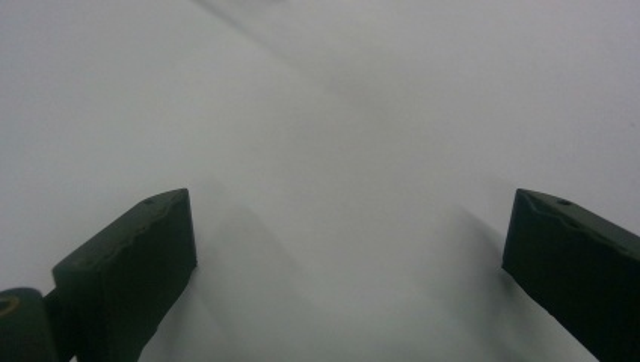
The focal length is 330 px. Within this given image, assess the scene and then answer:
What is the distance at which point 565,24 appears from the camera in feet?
0.471

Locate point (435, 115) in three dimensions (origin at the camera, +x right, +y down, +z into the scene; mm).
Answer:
(43, -24, 123)

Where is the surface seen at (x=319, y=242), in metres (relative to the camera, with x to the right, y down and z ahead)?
(0.000, 0.019, 0.102)

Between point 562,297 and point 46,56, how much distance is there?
19.5 centimetres

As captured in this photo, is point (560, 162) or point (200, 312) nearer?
point (200, 312)

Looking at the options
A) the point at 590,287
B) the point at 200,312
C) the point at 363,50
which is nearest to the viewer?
the point at 590,287

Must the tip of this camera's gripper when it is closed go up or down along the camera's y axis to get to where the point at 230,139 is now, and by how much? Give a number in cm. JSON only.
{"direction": "up", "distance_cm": 2.1}

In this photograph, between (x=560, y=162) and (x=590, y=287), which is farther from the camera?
(x=560, y=162)

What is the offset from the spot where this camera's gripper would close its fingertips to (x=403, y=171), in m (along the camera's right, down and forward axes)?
(0.020, -0.010, 0.000)

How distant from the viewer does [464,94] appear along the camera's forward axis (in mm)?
127

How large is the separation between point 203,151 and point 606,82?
0.159 m

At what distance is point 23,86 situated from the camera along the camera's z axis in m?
0.129

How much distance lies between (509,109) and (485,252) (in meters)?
0.059

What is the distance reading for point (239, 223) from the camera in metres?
0.104

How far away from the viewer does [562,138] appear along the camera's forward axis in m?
0.119

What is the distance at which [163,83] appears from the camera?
129 mm

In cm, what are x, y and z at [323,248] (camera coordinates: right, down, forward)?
(0.1, 2.1, 10.1)

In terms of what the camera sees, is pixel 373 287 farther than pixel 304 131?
No

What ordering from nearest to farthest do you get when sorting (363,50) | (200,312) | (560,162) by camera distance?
(200,312) → (560,162) → (363,50)

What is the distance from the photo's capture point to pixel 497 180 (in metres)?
0.112

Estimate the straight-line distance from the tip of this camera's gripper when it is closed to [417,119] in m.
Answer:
0.041

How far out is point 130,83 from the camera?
12.9 centimetres

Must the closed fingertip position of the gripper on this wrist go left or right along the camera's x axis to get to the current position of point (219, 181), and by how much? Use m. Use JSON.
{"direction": "left", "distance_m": 0.042}

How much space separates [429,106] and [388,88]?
0.67 inches

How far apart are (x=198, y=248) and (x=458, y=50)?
127 millimetres

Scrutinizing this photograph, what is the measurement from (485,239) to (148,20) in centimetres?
16.3

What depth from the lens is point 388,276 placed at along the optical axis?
0.097 metres
